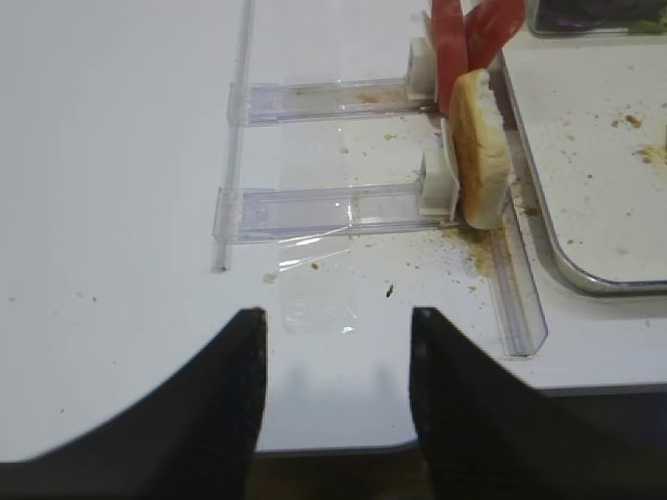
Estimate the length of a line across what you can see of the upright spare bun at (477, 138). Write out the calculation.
Actual span ≈ 8.5 cm
Edges: (465, 74), (494, 229)
Span in the image = sqrt((494 - 465)^2 + (229 - 74)^2) = 158 px
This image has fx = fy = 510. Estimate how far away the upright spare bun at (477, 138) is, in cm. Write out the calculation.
Depth = focal length * actual span / span in the image = 510 * 8.5 / 158 = 27.4 cm
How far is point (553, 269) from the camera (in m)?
0.30
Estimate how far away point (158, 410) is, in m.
0.07
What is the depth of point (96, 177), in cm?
35.9
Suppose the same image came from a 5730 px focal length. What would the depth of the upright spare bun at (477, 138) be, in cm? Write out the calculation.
Depth = focal length * actual span / span in the image = 5730 * 8.5 / 158 = 308.3 cm
